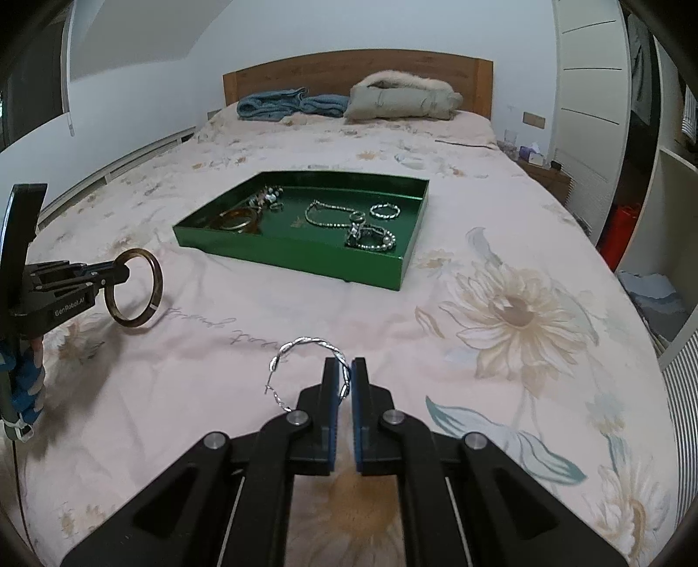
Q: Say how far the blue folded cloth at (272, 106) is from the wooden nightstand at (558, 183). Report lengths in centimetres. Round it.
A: about 165 cm
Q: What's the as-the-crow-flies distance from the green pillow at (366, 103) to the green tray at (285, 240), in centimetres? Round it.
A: about 113 cm
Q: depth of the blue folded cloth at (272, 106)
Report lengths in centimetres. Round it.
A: about 121 cm
